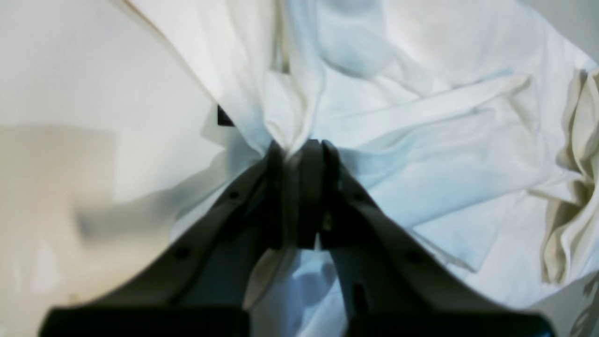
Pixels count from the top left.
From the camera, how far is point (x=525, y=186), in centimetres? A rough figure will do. Around 18 centimetres.
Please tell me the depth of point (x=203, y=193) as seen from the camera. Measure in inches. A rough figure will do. Around 5 inches.
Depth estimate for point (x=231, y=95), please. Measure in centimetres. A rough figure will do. Around 11 centimetres.
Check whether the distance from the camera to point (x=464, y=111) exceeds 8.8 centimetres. Yes.
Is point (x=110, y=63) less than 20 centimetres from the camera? Yes.
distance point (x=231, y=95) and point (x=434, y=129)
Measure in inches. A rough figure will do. Around 5 inches.
